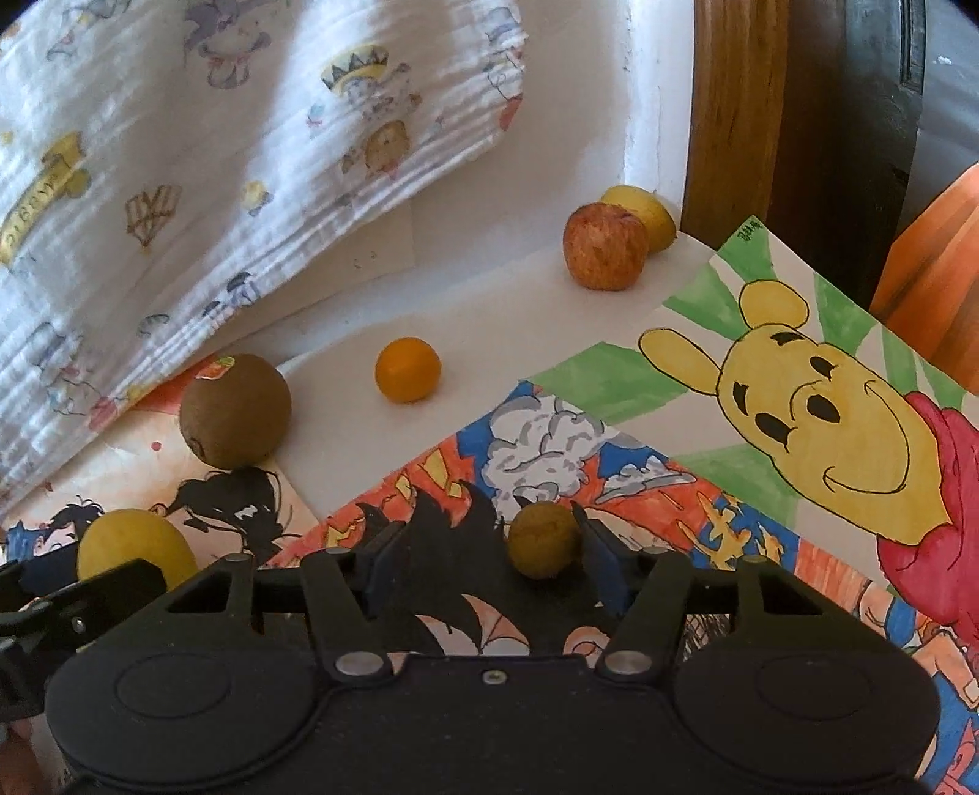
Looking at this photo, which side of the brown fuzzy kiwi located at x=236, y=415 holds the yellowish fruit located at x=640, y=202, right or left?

Right

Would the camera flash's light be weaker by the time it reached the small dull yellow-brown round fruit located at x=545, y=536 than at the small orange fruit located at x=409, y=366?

No

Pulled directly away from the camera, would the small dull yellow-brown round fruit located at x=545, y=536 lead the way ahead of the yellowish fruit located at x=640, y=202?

No

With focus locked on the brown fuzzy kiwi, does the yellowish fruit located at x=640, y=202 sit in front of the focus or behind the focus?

Behind the focus

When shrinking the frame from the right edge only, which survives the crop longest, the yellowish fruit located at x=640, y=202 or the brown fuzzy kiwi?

The brown fuzzy kiwi

